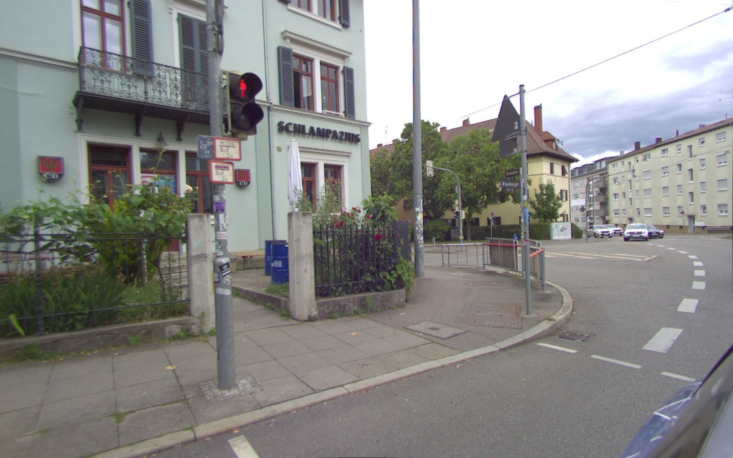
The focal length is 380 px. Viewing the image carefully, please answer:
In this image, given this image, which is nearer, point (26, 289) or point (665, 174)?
point (26, 289)

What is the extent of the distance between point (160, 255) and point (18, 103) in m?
5.75

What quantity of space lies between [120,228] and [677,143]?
228ft

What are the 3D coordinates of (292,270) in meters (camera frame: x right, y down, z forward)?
(-1.11, 0.71, 6.10)

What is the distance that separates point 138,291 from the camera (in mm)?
6706

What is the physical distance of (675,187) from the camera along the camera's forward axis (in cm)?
5455

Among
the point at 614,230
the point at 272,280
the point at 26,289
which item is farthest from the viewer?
the point at 614,230

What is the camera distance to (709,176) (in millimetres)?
47943

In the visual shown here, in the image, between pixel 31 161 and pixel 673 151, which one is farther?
pixel 673 151

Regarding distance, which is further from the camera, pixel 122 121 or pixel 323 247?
pixel 122 121

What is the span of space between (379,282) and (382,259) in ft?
1.43

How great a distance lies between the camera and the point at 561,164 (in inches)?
1773

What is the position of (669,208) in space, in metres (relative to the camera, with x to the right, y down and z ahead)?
(45.71, -2.30, 56.33)

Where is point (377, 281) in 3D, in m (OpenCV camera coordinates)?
(0.30, 1.02, 7.00)

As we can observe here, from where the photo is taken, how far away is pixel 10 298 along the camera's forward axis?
4.23 metres

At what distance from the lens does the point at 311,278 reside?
239 inches

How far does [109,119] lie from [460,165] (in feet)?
106

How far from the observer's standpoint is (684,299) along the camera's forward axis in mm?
7575

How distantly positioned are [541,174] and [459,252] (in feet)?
71.6

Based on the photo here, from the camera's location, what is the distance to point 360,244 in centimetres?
700

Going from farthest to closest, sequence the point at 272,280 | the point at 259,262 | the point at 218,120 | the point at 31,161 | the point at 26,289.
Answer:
the point at 259,262
the point at 31,161
the point at 272,280
the point at 26,289
the point at 218,120

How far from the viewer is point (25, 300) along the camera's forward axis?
167 inches

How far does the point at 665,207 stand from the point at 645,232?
32.9m
